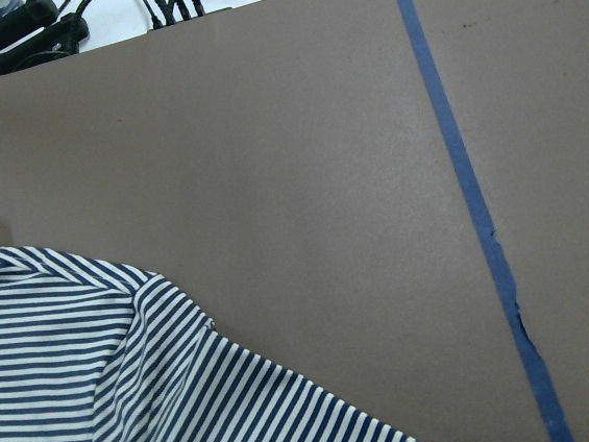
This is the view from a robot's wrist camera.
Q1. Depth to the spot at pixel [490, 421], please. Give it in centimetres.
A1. 22.2cm

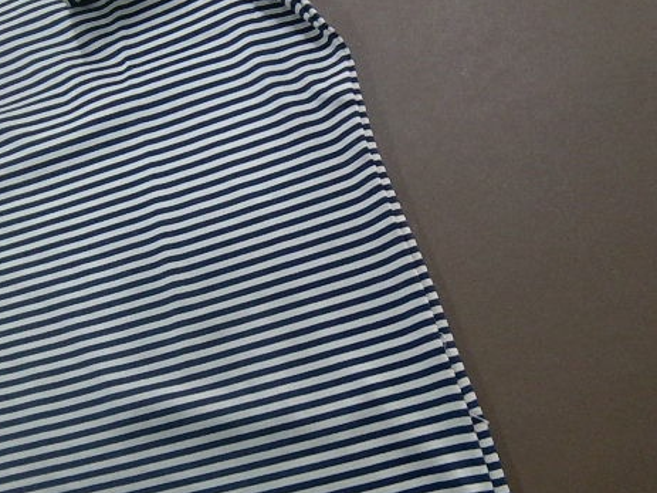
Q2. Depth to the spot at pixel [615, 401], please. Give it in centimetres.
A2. 25.4cm

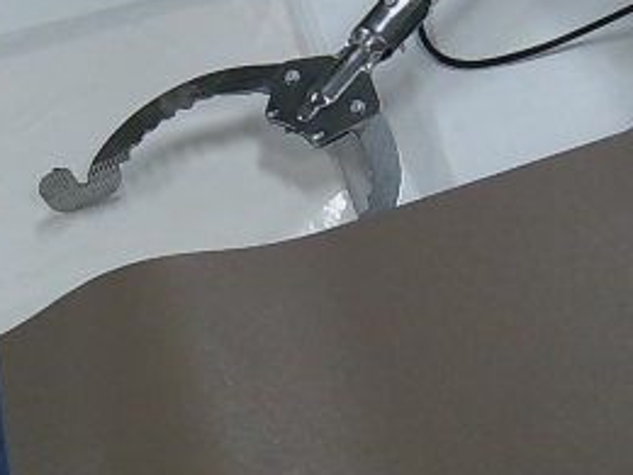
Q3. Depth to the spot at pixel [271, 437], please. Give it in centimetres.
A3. 28.5cm

